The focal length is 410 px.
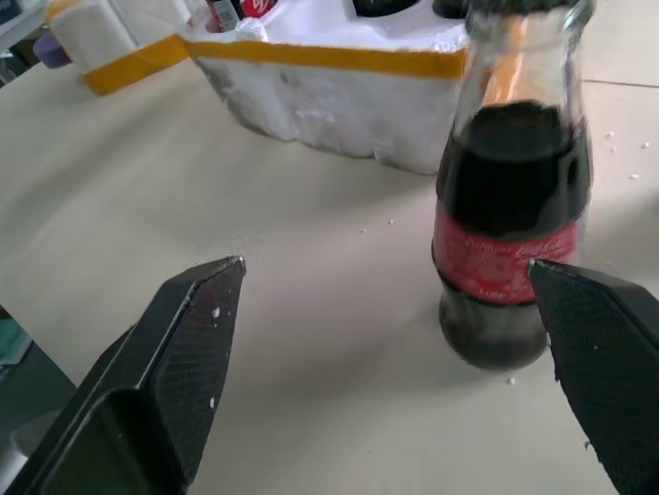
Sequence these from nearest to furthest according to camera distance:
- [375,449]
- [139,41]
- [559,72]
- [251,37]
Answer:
1. [559,72]
2. [375,449]
3. [251,37]
4. [139,41]

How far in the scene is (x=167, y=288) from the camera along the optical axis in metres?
0.075

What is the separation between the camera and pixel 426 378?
0.202m

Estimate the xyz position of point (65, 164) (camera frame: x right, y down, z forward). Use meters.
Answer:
(-0.291, -0.092, 0.453)

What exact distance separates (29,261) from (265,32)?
288mm

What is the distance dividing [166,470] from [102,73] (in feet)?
1.955

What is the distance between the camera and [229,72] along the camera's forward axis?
31.4cm

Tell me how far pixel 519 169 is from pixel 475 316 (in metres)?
0.077

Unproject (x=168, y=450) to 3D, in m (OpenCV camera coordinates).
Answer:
(-0.024, 0.032, 0.062)

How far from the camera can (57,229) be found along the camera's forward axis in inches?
14.88

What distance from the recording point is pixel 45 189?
43.1 centimetres

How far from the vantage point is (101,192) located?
1.291 feet

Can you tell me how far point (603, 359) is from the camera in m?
0.072

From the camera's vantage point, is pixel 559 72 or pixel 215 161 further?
pixel 215 161

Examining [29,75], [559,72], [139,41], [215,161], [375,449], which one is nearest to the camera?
[559,72]

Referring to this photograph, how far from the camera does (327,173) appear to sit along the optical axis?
0.313 metres

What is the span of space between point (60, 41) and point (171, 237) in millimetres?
365

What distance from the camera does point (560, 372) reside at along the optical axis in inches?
3.44

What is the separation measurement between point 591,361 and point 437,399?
0.131 m

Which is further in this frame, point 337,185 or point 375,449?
point 337,185

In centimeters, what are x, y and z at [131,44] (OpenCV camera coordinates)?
(-25.0, -26.0, 52.1)

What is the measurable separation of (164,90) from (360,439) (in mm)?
466

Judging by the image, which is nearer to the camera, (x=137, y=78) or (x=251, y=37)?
(x=251, y=37)
